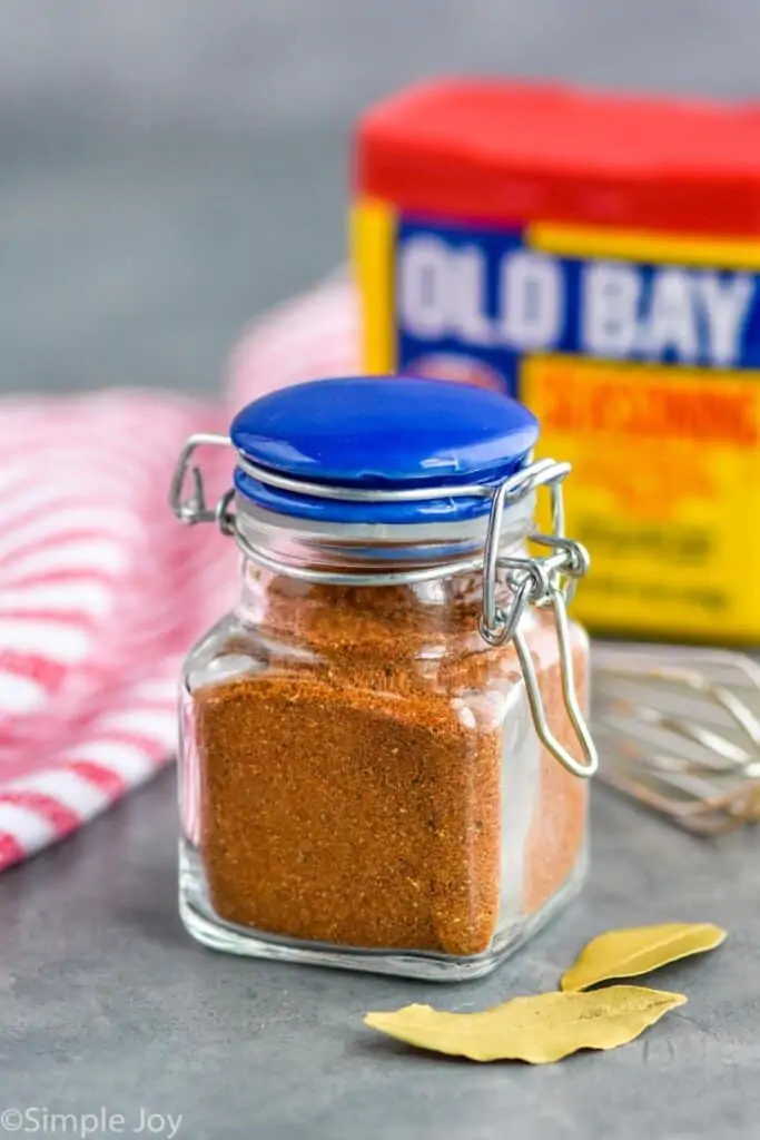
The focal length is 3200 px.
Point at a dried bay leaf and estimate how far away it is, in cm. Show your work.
Pixel: (531, 1025)
Edges: (365, 1023), (681, 1004)
Apparent size = √((681 − 365)² + (1023 − 1004)²) = 317 px
Actual size ≈ 4.6 cm
Depth = focal length × actual size ÷ apparent size = 3200 × 4.6 ÷ 317 = 46.4 cm
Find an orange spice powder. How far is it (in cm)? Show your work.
Pixel: (377, 769)
Edges: (257, 571), (483, 947)
Apparent size = √((483 − 257)² + (947 − 571)²) = 439 px
Actual size ≈ 6.5 cm
Depth = focal length × actual size ÷ apparent size = 3200 × 6.5 ÷ 439 = 47.4 cm
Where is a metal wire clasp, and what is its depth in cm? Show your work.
Pixel: (493, 620)
Edges: (183, 449), (569, 627)
Apparent size = √((569 − 183)² + (627 − 449)²) = 425 px
Actual size ≈ 6.2 cm
Depth = focal length × actual size ÷ apparent size = 3200 × 6.2 ÷ 425 = 46.7 cm
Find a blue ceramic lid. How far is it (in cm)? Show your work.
Pixel: (381, 444)
Edges: (237, 449), (535, 440)
Apparent size = √((535 − 237)² + (449 − 440)²) = 298 px
Actual size ≈ 4.3 cm
Depth = focal length × actual size ÷ apparent size = 3200 × 4.3 ÷ 298 = 46.2 cm
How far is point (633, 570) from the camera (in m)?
0.64
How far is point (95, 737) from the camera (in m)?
0.55
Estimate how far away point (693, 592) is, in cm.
63.3
